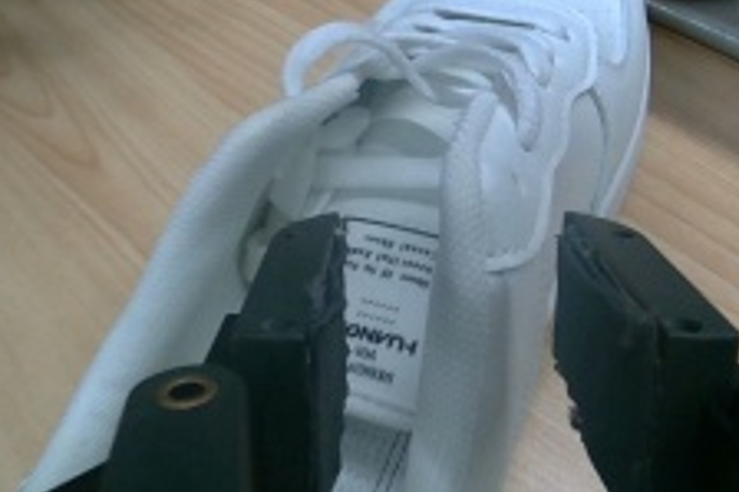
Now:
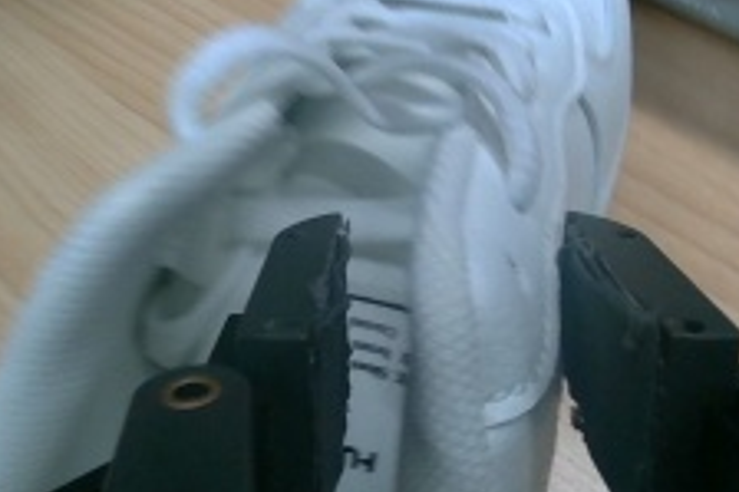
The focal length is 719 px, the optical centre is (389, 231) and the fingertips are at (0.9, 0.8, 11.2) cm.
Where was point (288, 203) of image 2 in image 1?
[360, 161]
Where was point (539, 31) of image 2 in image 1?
[560, 38]
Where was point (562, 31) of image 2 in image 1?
[579, 39]
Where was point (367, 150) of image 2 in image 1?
[419, 123]
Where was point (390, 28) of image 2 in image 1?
[443, 32]
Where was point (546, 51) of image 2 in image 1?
[563, 52]
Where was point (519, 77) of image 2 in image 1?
[538, 68]
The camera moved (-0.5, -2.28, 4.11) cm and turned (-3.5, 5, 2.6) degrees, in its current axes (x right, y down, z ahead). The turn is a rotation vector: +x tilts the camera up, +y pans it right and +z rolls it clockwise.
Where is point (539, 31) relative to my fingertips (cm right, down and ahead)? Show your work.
Match in image 1: (560, 38)
Lens distortion: small
With the camera's turn undone = (560, 38) rotated by (3.5, -5, -2.6) degrees = (488, -13)
Disparity in x = 488 − 539 = -51 px
Pixels from centre = 488 − 389 = 99 px
Depth = (focal length × move right − pixels from centre × move ahead) ÷ disparity = (719 × (-0.5) − 99 × 4.11) ÷ (-51) = (-359.5 − 406.89) ÷ (-51) = -766.39 ÷ (-51) = 15.0 cm
Right of the camera = (x − centre x) × depth ÷ focal length = (539 − 389) × 15.0 ÷ 719 = 3.1 cm
Down from the camera = (y − centre y) × depth ÷ focal length = (31 − 231) × 15.0 ÷ 719 = -4.2 cm
Offset = (right, down, depth) − fingertips = (3.1, -4.2, 15.0) − (0.9, 0.8, 11.2) = (2.2, -5.0, 3.8) cm
Would the fingertips close on that exact spot? no
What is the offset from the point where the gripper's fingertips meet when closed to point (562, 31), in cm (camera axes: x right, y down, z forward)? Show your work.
Match in image 1: (579, 39)
Lens distortion: small
With the camera's turn undone = (579, 39) rotated by (3.5, -5, -2.6) degrees = (506, -12)
Disparity in x = 506 − 562 = -56 px
Pixels from centre = 506 − 389 = 117 px
Depth = (focal length × move right − pixels from centre × move ahead) ÷ disparity = (719 × (-0.5) − 117 × 4.11) ÷ (-56) = (-359.5 − 480.87) ÷ (-56) = -840.37 ÷ (-56) = 15.0 cm
Right of the camera = (x − centre x) × depth ÷ focal length = (562 − 389) × 15.0 ÷ 719 = 3.6 cm
Down from the camera = (y − centre y) × depth ÷ focal length = (31 − 231) × 15.0 ÷ 719 = -4.2 cm
Offset = (right, down, depth) − fingertips = (3.6, -4.2, 15.0) − (0.9, 0.8, 11.2) = (2.7, -5.0, 3.8) cm
Would the fingertips close on that exact spot? no
